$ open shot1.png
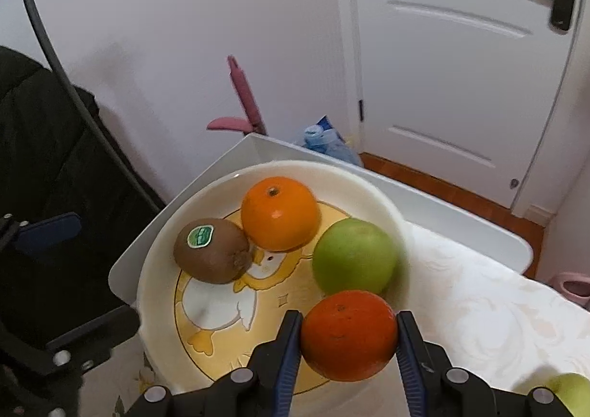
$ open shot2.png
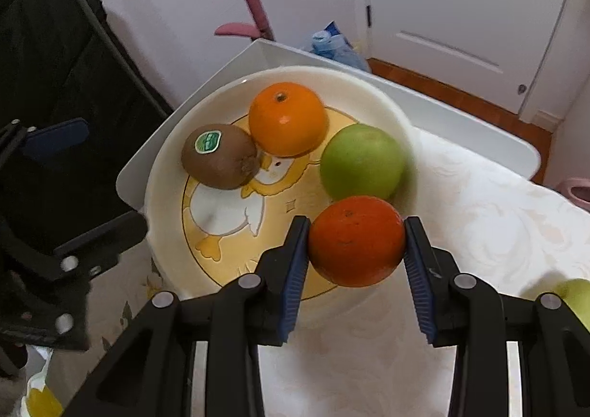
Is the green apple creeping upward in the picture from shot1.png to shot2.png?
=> yes
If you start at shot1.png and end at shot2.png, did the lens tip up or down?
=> down
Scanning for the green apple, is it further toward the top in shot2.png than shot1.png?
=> yes
